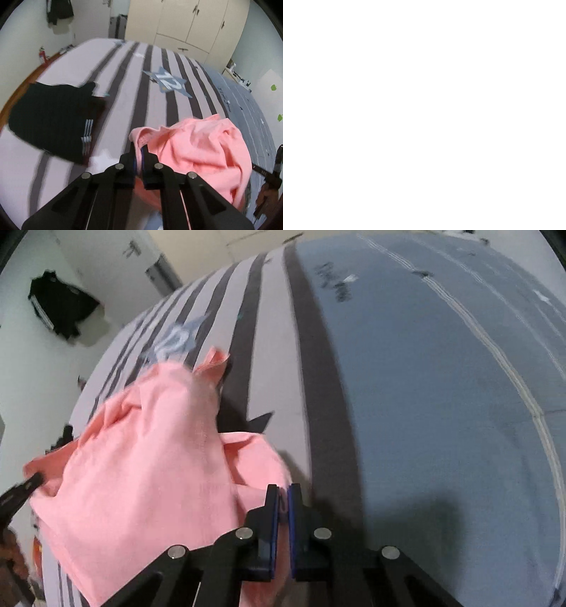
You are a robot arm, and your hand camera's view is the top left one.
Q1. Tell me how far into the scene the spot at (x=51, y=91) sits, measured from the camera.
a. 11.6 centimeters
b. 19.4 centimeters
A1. b

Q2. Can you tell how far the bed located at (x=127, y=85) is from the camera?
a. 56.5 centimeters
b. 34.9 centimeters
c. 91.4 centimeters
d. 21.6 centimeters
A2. b

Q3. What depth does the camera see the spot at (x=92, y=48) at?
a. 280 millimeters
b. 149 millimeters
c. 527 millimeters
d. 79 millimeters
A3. c

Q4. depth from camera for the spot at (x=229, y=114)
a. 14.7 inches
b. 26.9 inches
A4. a

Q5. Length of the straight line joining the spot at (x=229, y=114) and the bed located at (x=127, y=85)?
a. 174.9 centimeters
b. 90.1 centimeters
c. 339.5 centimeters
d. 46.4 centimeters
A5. d

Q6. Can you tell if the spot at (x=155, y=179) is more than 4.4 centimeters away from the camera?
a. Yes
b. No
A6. a

